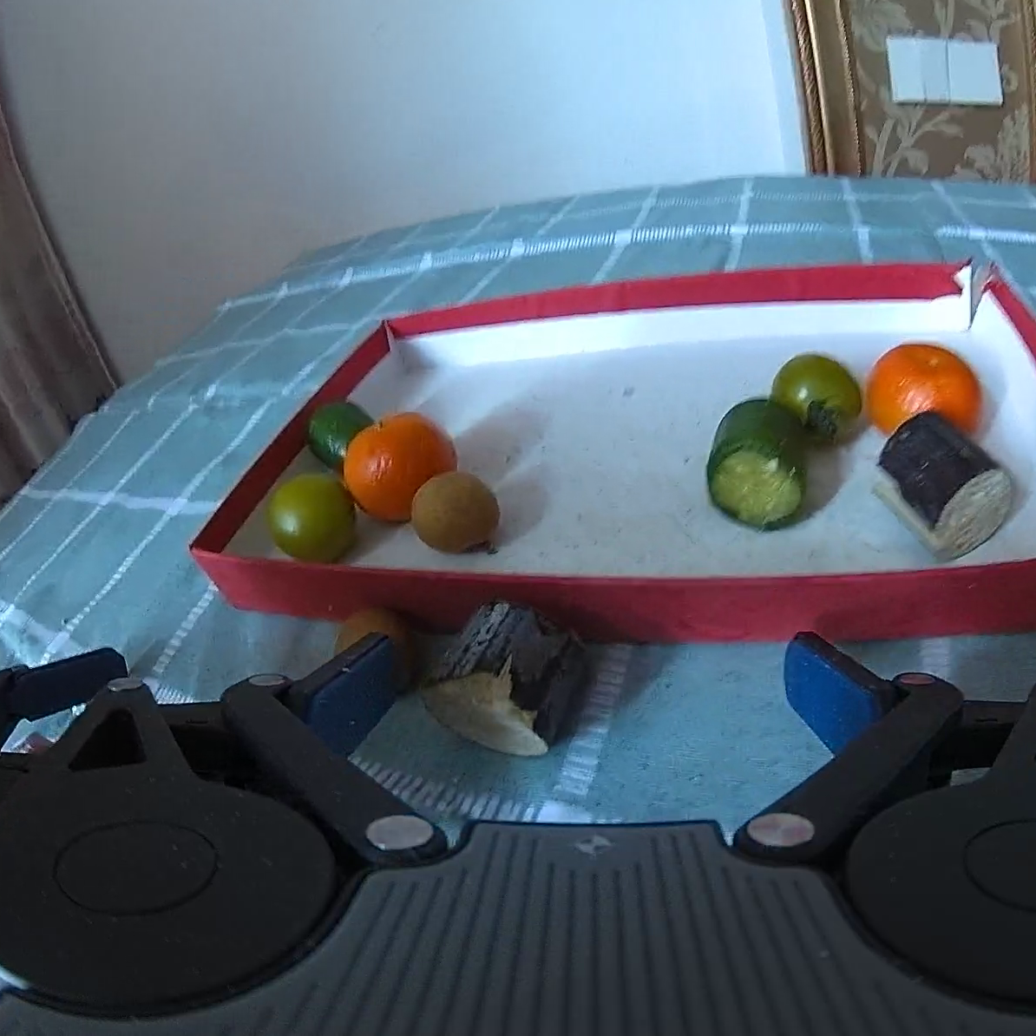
If the brown kiwi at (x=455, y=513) tows the cut cucumber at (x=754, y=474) behind it, which way is the pair heading in the image, right or left?
A. left
B. right

A

In a horizontally flipped copy of this image, which side of the cut cucumber would the brown kiwi be on, right or left?
A. right
B. left

A

